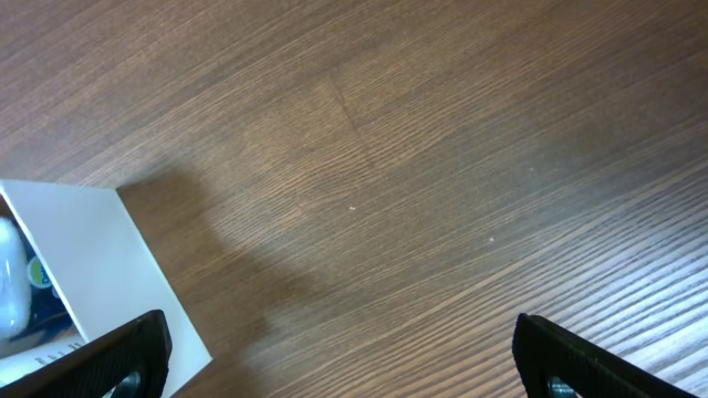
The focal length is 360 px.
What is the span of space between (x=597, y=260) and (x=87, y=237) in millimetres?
409

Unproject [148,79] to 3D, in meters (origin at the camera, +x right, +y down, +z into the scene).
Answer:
(-0.191, -0.112, 0.338)

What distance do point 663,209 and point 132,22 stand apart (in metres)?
0.50

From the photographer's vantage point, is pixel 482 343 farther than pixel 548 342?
Yes

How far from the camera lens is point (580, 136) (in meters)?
0.30

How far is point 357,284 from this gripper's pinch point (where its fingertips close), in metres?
0.22

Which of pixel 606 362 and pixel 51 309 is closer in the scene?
pixel 606 362

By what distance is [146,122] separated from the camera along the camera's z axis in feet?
1.10

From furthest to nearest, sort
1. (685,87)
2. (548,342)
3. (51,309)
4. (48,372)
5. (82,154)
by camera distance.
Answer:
(82,154) > (685,87) > (51,309) > (548,342) > (48,372)

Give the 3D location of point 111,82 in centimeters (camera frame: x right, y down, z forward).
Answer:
(-23.0, -11.1, 34.1)

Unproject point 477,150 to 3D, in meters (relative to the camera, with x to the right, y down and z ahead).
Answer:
(0.108, -0.040, 0.306)

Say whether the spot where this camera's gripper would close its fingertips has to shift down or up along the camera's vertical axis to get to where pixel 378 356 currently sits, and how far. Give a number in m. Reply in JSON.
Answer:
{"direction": "down", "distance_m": 0.102}

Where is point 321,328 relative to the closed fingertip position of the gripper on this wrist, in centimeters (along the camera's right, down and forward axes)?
(-2.5, 8.0, 21.8)

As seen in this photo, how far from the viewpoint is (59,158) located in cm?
34.3

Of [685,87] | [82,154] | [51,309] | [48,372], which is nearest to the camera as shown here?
[48,372]

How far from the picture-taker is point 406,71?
0.32 metres

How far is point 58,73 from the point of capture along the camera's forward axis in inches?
13.66

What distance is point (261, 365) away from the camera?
31.6 centimetres

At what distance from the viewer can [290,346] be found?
1.033 feet

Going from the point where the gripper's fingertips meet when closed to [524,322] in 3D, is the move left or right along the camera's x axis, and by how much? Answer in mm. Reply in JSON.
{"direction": "right", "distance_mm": 45}

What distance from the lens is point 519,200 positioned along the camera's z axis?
301 millimetres

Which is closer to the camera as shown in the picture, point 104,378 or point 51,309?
point 104,378

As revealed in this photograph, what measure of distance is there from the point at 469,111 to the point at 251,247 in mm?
225

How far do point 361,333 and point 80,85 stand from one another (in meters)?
0.35

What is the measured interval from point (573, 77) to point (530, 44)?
46 mm

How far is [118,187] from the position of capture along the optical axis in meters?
0.34

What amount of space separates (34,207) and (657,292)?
476 millimetres
